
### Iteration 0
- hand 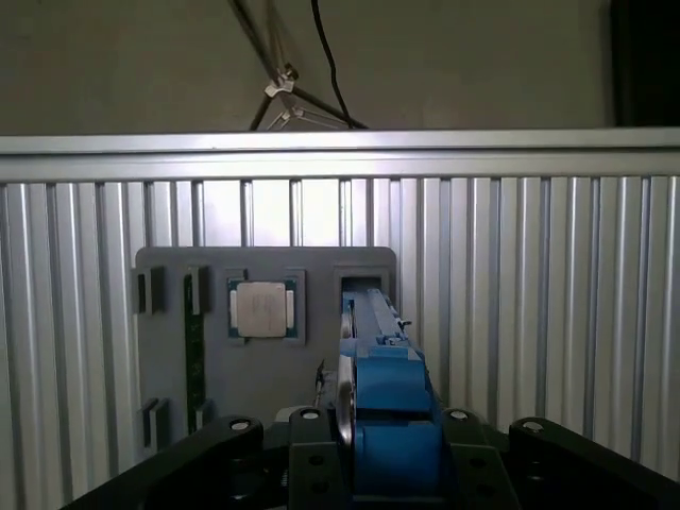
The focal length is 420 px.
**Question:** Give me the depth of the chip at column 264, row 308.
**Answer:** approx. 31.8 cm

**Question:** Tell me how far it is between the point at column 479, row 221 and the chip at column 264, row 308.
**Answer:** approx. 18.3 cm


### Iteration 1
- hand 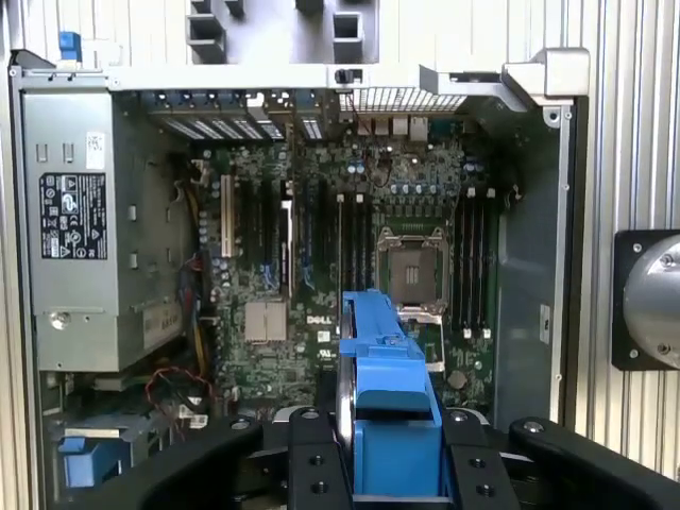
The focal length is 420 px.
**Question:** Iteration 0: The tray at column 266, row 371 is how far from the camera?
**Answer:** approx. 33.4 cm


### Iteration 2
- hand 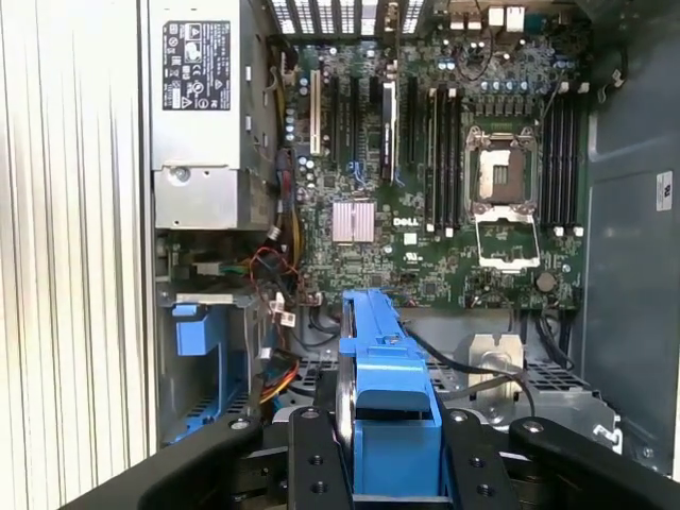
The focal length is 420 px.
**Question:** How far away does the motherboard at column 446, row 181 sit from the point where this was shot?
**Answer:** approx. 44.7 cm

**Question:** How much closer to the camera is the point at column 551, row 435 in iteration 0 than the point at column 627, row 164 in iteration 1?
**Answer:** 34.9 cm

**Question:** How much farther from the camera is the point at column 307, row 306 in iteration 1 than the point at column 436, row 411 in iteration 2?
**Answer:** 35.6 cm

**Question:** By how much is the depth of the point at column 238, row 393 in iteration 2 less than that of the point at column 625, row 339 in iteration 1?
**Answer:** 6.7 cm

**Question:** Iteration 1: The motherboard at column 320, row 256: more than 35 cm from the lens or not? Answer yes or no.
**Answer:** yes

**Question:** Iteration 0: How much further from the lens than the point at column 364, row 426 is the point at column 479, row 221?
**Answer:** approx. 22.3 cm

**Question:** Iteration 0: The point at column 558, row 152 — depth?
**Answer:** approx. 33.7 cm

